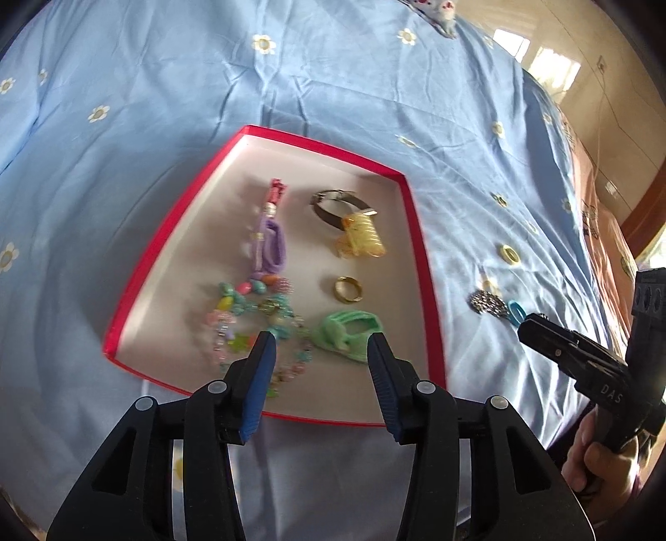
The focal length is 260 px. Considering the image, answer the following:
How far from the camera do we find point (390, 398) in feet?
0.256

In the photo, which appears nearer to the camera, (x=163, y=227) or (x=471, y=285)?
(x=163, y=227)

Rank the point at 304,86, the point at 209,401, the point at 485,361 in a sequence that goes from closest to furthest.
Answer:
the point at 209,401
the point at 485,361
the point at 304,86

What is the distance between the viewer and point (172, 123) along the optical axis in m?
0.296

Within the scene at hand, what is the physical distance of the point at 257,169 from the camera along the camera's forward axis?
0.840 ft

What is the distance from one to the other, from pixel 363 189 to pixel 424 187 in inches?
4.13

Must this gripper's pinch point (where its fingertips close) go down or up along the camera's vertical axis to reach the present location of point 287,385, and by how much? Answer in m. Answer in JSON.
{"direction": "down", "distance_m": 0.034}

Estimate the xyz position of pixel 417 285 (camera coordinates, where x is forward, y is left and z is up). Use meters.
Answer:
(0.215, -0.085, -0.011)

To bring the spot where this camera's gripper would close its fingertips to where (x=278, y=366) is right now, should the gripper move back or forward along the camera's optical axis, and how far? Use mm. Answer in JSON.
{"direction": "forward", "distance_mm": 19}

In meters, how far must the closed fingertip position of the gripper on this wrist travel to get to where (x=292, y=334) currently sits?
0.038

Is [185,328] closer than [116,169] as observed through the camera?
Yes

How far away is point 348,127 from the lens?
37.2cm

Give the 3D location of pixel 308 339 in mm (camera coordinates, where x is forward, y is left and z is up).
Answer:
(165, 8, -44)

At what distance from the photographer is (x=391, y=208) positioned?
28.2 centimetres

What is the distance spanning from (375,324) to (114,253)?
21.3 cm

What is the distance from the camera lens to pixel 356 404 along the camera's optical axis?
150 mm

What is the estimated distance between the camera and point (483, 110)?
44.9 centimetres

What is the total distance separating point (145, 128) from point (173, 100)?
8.3cm

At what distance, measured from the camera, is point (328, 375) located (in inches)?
6.18

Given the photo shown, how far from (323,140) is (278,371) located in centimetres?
30.8

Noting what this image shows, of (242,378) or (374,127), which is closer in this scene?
(242,378)

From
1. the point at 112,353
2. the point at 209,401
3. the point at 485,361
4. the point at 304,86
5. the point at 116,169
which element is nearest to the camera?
the point at 209,401

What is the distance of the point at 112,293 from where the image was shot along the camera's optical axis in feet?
0.457

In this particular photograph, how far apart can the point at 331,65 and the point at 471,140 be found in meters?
0.355

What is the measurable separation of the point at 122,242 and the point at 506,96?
0.884 metres

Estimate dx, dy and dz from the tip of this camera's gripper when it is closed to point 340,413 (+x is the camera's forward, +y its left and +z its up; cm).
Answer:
(1.3, -1.3, -5.3)

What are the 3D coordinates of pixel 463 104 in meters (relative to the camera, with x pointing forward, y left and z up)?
(0.444, -0.341, 0.404)
